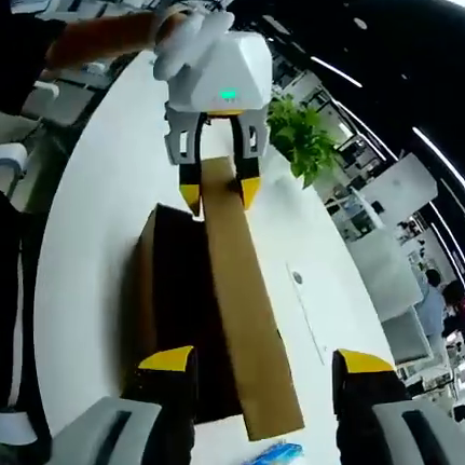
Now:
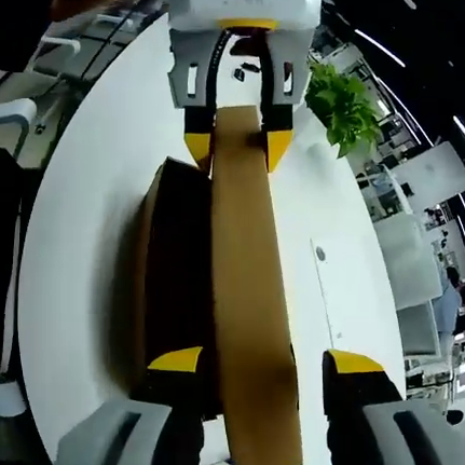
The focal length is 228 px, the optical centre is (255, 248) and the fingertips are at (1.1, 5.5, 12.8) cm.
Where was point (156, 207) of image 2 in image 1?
[155, 246]
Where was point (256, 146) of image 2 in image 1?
[234, 191]
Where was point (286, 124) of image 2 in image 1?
[254, 172]
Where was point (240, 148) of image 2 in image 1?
[222, 193]
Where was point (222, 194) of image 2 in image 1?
[214, 230]
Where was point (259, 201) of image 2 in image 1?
[242, 234]
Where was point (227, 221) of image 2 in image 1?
[220, 252]
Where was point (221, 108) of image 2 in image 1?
[204, 160]
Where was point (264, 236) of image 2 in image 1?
[251, 263]
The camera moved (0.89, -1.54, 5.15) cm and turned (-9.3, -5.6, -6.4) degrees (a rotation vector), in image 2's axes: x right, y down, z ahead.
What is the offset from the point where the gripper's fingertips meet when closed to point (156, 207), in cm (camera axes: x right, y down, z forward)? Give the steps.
Same point in image 1: (155, 246)
Lens distortion: small
Without the rotation = (155, 246) rotated by (9.3, 5.6, 6.4) degrees = (182, 200)
Parallax in x = 182 - 156 = 26 px
Pixels from centre = 182 - 255 = -73 px
Depth = (focal length × move right - pixels from centre × move ahead) / parallax = (228 × 0.89 - (-73) × 5.15) / 26 = (202.92 - (-375.95)) / 26 = 578.87 / 26 = 22.3 cm
Right of the camera ≈ -10.4 cm
Down from the camera ≈ -4.4 cm
From the fingertips = (right, down, depth) - fingertips = (-10.4, -4.4, 22.3) - (1.1, 5.5, 12.8) = (-11.5, -9.9, 9.5) cm
Between the fingers? no
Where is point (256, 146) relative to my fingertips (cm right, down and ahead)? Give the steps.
Same point in image 1: (234, 191)
Lens distortion: small
Without the rotation = (234, 191) rotated by (9.3, 5.6, 6.4) degrees = (265, 149)
Parallax in x = 265 - 256 = 9 px, too small to triangulate
Depth ≈ 17.6 cm
Right of the camera ≈ 0.1 cm
Down from the camera ≈ -8.5 cm
From the fingertips = (right, down, depth) - fingertips = (0.1, -8.5, 17.6) - (1.1, 5.5, 12.8) = (-1.0, -14.0, 4.8) cm
Between the fingers? no
